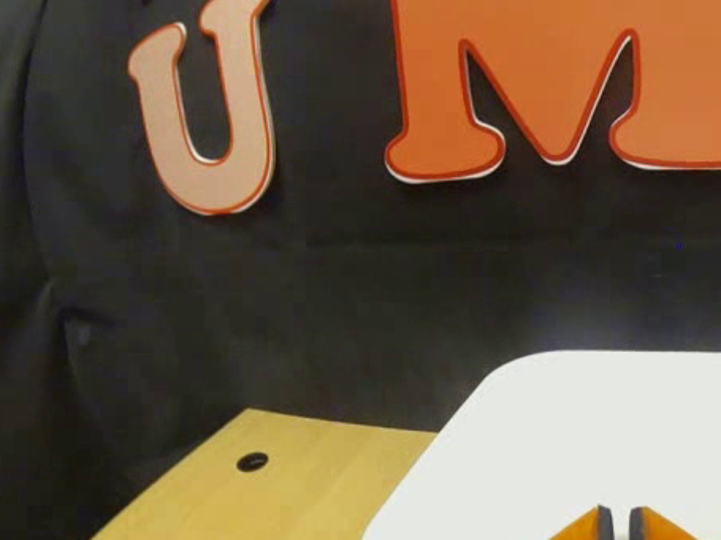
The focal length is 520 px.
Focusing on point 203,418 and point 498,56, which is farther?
point 203,418

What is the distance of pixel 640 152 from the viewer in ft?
1.219

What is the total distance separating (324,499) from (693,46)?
2.300 feet

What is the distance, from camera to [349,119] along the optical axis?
1.719 feet

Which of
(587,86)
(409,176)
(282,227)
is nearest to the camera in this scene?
(587,86)

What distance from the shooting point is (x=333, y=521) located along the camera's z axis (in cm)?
56.7

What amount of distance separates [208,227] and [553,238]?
499mm

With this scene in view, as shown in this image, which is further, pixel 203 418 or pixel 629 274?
pixel 203 418

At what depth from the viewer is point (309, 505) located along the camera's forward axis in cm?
61.3

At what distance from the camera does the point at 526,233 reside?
0.470 metres

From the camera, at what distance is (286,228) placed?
25.36 inches

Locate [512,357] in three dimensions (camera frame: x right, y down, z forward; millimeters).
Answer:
(170, 112, 549)

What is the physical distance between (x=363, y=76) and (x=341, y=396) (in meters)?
0.506

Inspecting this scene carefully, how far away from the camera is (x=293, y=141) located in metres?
0.576

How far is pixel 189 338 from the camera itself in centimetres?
91.6

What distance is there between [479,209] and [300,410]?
538 millimetres

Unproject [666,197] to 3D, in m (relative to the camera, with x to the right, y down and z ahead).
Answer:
(0.260, -0.078, 0.381)

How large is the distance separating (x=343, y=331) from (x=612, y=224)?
0.389 metres

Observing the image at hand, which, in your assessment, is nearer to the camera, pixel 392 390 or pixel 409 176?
pixel 409 176

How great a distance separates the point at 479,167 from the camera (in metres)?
0.460

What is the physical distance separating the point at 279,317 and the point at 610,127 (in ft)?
1.735

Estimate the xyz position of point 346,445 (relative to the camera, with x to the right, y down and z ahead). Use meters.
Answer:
(-0.040, 0.289, 0.735)

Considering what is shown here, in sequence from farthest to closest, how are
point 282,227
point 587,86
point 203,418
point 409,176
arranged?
point 203,418, point 282,227, point 409,176, point 587,86
